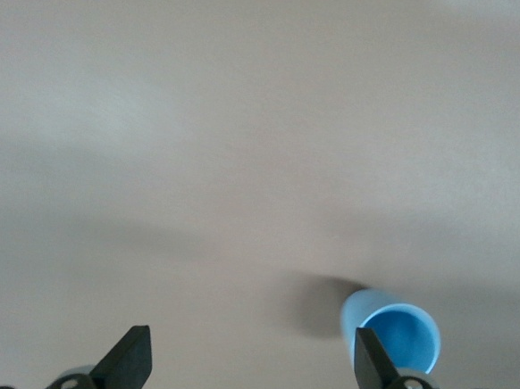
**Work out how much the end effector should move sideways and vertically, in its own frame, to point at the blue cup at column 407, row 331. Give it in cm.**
14.8 cm right and 7.3 cm down

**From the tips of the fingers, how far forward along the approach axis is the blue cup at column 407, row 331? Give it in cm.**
18.8 cm

